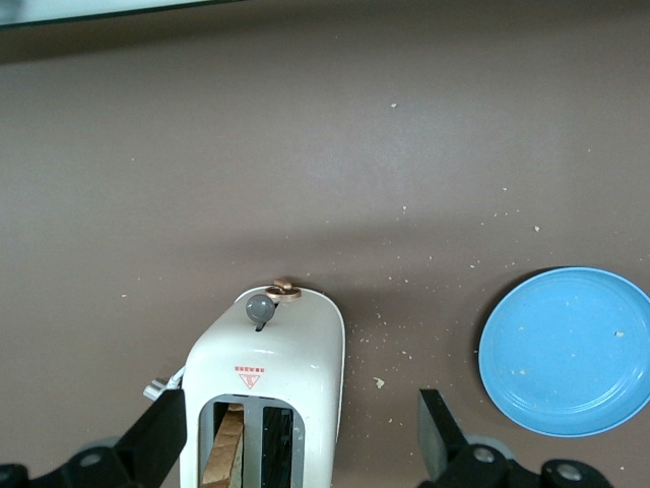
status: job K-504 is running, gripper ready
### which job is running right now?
K-504

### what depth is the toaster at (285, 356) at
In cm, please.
31 cm.

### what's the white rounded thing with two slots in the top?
a toaster

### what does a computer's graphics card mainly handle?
rendering images and video

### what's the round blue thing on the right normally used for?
it's normally used for serving or holding food.

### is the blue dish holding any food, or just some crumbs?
it's empty apart from a few crumbs.

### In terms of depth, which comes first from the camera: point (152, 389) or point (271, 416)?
Point (271, 416).

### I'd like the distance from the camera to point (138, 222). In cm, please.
47 cm.

